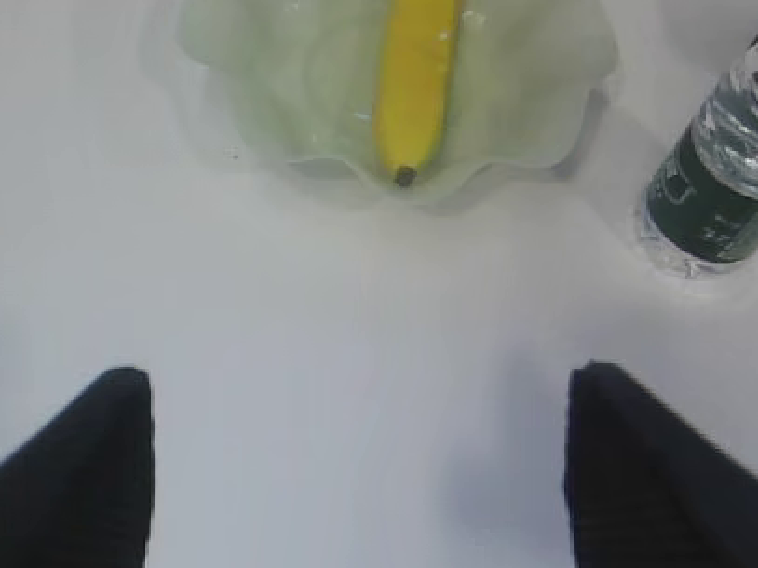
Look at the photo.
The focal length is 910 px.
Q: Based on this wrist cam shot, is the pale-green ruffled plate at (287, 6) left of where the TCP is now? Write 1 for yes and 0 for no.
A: 1
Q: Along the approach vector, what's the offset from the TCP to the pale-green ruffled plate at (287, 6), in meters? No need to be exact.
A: 0.41 meters
